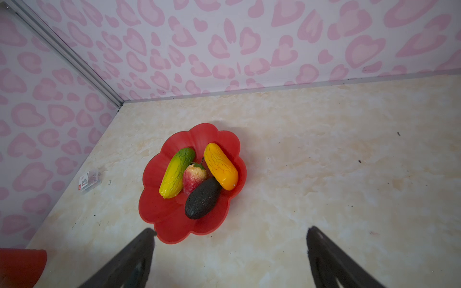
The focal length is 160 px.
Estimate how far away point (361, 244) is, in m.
0.251
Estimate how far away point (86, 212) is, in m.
0.454
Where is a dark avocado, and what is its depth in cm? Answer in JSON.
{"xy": [200, 202], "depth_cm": 31.4}
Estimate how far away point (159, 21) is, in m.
0.430
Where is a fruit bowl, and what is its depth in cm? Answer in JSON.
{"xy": [162, 212], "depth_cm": 35.1}
